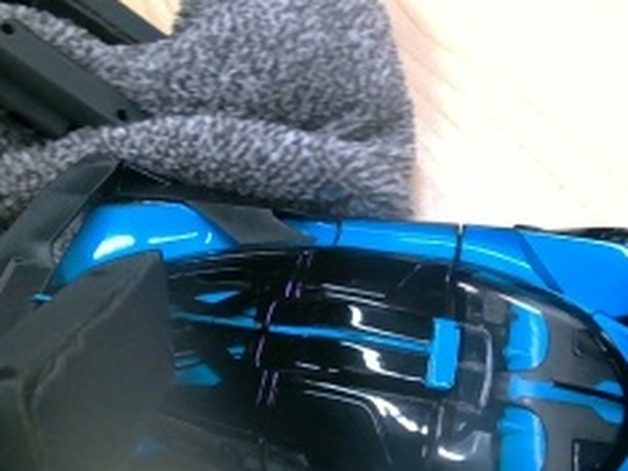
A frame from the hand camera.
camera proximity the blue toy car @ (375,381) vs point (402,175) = blue toy car @ (375,381)
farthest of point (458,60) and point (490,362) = point (458,60)
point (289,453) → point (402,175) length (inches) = 3
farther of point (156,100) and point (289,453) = point (156,100)
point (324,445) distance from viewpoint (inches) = 4
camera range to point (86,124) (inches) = 5
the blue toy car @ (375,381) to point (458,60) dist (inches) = 5
